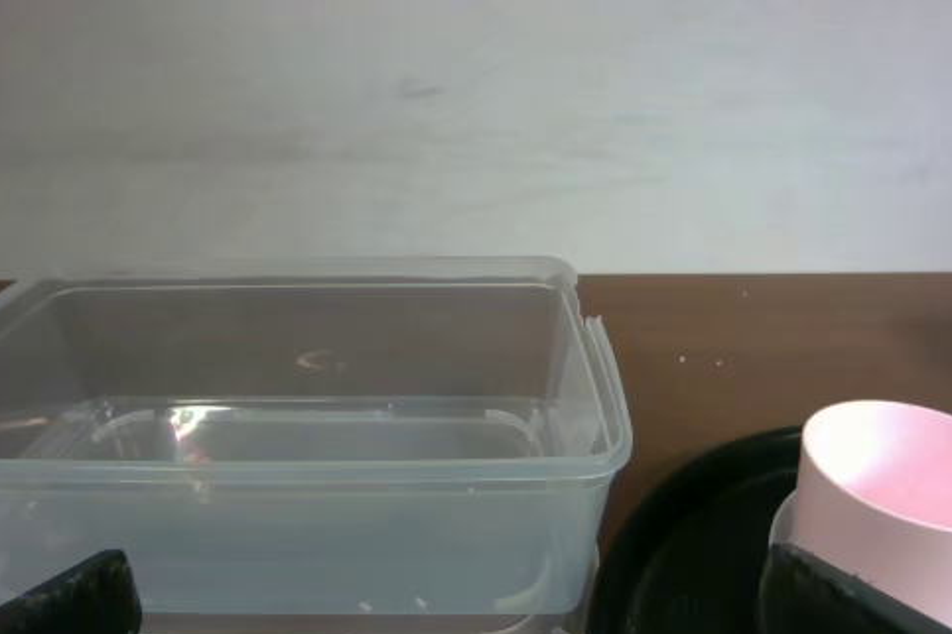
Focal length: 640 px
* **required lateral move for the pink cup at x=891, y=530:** Right.
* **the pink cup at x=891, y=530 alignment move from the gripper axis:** Right by 15.4 centimeters and down by 8.0 centimeters.
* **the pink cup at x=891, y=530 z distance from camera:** 22.1 centimeters.
